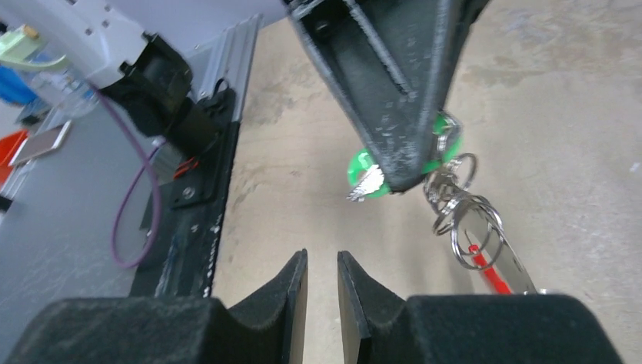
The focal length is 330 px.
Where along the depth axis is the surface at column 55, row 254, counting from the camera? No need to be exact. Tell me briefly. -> Maybe 0.49 m.
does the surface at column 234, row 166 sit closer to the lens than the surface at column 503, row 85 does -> No.
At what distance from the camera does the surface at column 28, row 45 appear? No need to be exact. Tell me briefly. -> The surface at column 28, row 45 sits about 0.62 m away.
